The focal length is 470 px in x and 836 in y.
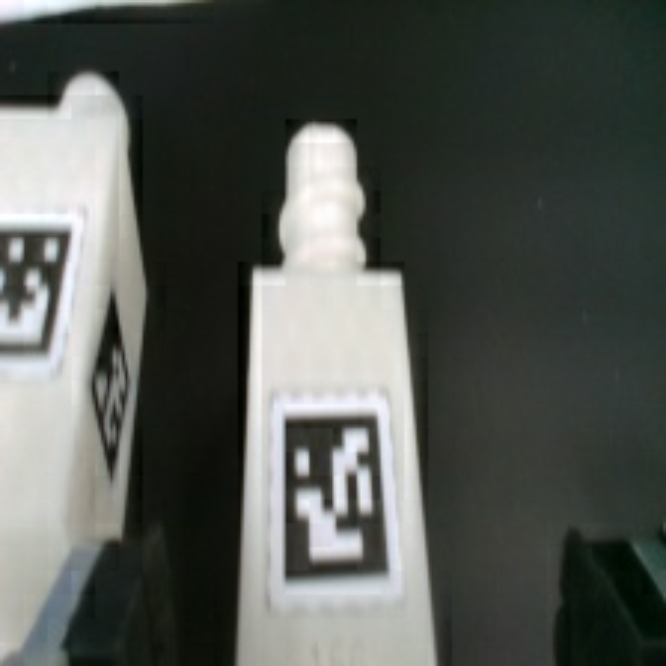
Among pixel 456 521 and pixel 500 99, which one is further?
pixel 500 99

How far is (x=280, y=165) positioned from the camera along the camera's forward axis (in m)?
0.167

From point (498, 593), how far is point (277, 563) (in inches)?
2.62

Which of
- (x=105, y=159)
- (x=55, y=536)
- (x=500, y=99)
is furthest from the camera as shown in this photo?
(x=500, y=99)

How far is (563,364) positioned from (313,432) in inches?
3.70

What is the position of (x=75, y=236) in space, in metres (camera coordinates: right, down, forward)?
(-0.060, -0.012, 0.107)

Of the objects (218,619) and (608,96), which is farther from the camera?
(608,96)

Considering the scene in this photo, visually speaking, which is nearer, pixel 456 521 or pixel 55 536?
pixel 55 536

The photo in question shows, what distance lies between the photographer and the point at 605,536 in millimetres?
132

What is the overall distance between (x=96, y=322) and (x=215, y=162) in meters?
0.069

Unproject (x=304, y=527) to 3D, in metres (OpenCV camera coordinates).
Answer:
(-0.006, 0.022, 0.090)

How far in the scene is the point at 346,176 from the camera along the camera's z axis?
125 mm

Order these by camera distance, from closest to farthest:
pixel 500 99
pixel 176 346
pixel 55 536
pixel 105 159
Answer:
pixel 55 536, pixel 105 159, pixel 176 346, pixel 500 99

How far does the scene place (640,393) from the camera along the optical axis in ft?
0.490

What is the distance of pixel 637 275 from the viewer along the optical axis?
0.165 metres

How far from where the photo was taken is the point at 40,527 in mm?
86

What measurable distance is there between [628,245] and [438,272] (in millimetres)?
72

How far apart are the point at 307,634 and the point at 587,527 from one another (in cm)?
9.0

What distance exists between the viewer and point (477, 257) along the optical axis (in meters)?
0.162

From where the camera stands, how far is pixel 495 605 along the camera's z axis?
0.123 meters

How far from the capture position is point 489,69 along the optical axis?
7.66 inches

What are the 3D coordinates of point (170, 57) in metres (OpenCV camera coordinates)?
(-0.063, -0.058, 0.179)
